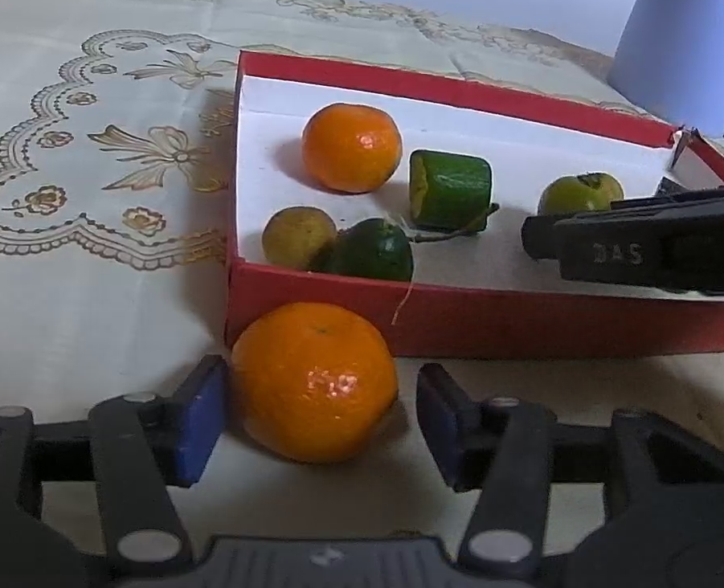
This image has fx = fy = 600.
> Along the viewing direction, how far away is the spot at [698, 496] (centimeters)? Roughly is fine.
7 cm
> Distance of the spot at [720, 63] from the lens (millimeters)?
486 mm
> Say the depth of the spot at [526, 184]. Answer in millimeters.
314 mm
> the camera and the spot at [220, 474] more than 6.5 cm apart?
yes
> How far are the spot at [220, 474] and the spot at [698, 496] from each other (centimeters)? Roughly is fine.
11 cm
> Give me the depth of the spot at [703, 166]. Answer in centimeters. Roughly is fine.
36 cm
